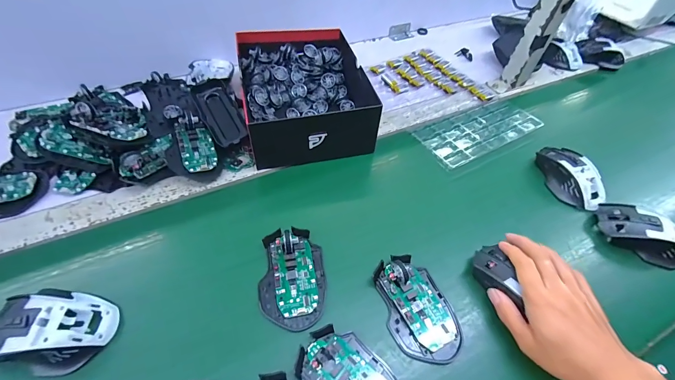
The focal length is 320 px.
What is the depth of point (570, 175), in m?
0.460
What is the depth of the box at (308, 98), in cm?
52.6
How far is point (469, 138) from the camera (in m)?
0.539
